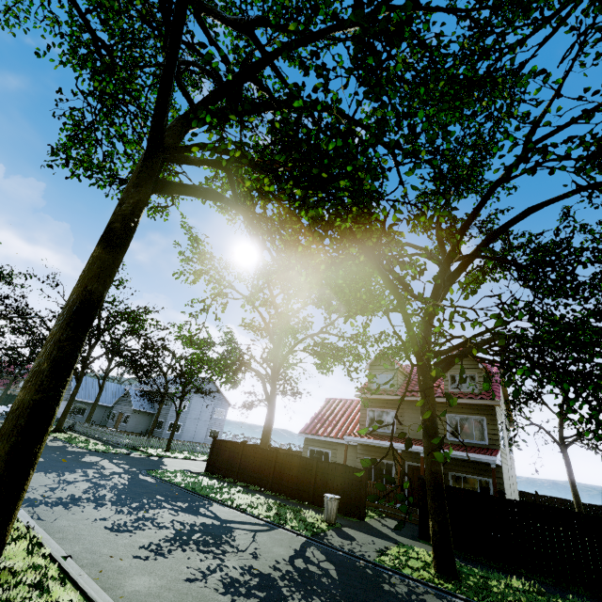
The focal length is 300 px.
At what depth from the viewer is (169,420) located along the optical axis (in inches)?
1610

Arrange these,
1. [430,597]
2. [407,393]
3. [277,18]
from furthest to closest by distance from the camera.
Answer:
[407,393]
[430,597]
[277,18]

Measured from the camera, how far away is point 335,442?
21828mm

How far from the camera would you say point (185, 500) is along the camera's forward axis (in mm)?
12141

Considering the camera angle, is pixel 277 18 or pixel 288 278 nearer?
pixel 277 18

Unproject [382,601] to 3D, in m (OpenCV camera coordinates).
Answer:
(1.76, 6.51, 6.52)

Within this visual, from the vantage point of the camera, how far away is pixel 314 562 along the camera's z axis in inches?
316

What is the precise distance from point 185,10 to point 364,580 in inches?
512

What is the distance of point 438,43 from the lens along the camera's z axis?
10.1 meters

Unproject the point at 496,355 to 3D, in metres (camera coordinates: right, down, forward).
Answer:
(6.91, 1.91, 10.66)

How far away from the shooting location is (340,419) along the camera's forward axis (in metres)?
23.5

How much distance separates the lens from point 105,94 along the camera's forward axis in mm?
13422

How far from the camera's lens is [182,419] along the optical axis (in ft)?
139

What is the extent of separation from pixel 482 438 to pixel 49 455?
23.8 m

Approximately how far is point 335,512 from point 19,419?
1132cm

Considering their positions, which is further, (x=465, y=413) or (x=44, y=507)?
(x=465, y=413)

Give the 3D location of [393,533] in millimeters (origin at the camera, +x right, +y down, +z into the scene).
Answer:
(3749, 9420, 12180)

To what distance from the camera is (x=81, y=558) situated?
6145mm

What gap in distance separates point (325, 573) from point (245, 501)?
6.53 metres

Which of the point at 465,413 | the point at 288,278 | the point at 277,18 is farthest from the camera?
the point at 465,413

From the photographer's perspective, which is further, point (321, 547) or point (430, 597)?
point (321, 547)

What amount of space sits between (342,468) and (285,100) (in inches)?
650

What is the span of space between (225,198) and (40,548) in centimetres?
995
